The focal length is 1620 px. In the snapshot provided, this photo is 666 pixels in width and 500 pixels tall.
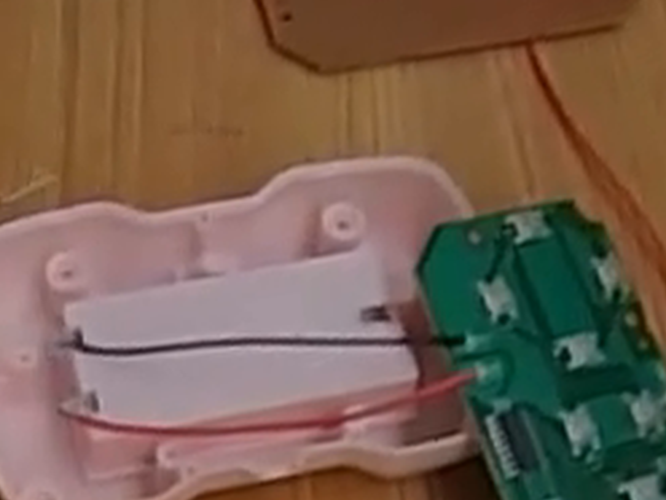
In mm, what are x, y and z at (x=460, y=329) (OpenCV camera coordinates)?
(20, 12, 259)

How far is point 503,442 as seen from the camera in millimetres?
252

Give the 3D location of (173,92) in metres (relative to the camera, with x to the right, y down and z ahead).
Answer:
(-0.030, -0.030, 0.308)

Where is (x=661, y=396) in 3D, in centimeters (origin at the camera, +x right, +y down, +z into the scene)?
(5.2, 2.3, 26.8)

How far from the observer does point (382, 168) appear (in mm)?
283

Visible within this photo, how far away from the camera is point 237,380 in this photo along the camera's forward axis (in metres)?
0.254

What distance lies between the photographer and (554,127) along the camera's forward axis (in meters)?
0.313

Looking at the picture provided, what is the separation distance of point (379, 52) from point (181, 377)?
91 millimetres

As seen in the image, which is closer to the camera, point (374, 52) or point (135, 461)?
point (135, 461)

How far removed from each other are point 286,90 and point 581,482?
9.8 cm

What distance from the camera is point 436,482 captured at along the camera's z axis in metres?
0.268

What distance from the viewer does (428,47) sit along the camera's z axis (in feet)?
1.045

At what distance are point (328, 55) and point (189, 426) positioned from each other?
9.3cm

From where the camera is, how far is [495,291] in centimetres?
26.3

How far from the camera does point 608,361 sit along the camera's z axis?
26.7cm

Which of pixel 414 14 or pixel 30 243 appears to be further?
pixel 414 14

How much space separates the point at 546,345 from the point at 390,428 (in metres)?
0.029

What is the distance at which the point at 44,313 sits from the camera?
10.50 inches

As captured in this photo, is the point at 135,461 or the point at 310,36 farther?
the point at 310,36

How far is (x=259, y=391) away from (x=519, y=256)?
4.9cm

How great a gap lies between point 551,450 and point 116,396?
6.8 cm
